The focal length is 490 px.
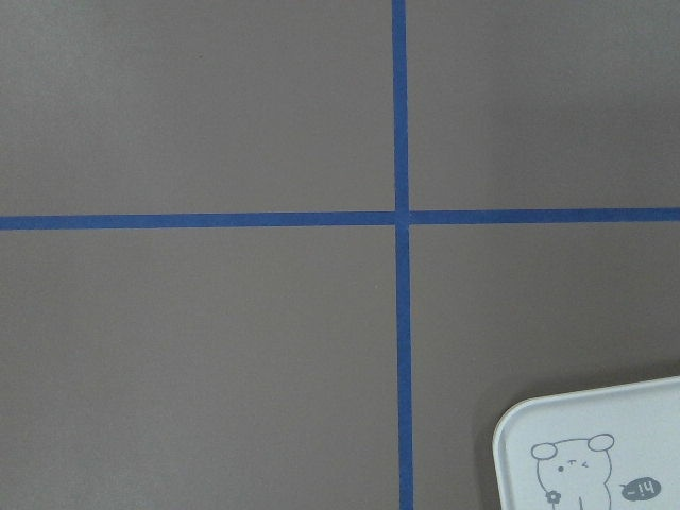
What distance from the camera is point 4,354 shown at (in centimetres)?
35.6

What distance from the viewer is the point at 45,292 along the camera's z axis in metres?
0.356

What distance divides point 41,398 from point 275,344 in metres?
0.173

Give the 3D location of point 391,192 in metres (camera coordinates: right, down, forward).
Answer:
(0.037, -0.047, 0.357)

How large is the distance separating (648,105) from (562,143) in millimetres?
69

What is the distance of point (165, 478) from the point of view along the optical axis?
35.5 cm

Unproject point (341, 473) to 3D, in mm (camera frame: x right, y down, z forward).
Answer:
(1, 155, 354)

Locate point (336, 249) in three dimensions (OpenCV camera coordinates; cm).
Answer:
(-0.3, -0.6, 35.6)

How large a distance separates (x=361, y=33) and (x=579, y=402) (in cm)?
30.8

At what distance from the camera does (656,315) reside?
35.5 cm

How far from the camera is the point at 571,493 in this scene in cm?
35.1

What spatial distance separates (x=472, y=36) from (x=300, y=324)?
24.3 centimetres

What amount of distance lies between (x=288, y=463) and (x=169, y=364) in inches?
4.37

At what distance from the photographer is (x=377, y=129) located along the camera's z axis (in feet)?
1.173

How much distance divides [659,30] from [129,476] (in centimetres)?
50.3

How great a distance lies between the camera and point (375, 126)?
35.7 cm

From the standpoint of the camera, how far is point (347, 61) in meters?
0.358

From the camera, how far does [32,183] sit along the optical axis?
0.357 metres
